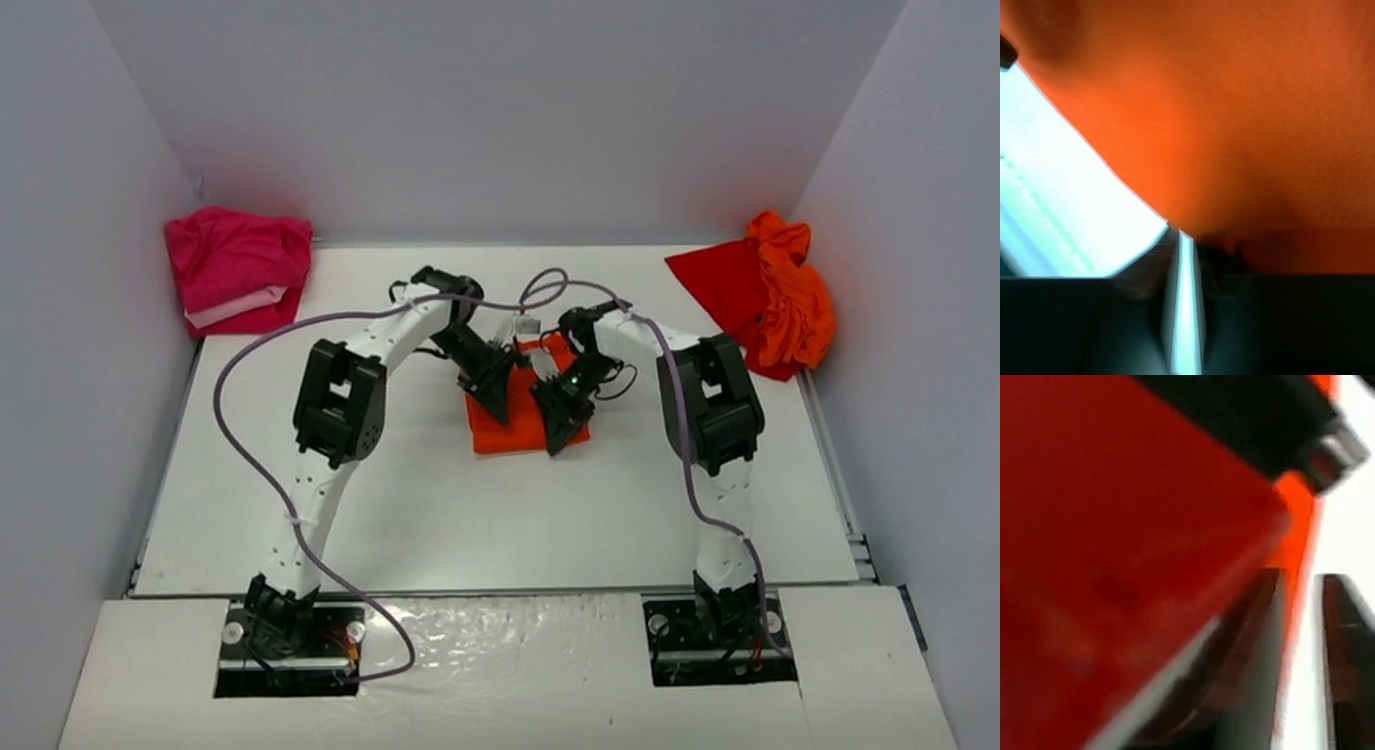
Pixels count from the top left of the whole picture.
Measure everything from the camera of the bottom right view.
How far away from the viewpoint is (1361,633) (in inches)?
4.09

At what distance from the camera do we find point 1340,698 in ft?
0.264

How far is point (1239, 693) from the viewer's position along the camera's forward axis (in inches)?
3.42

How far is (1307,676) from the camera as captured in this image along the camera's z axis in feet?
0.812

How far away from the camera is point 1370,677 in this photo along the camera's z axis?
86 millimetres

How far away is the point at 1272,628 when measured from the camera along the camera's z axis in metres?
0.133

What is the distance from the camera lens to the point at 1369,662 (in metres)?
0.092
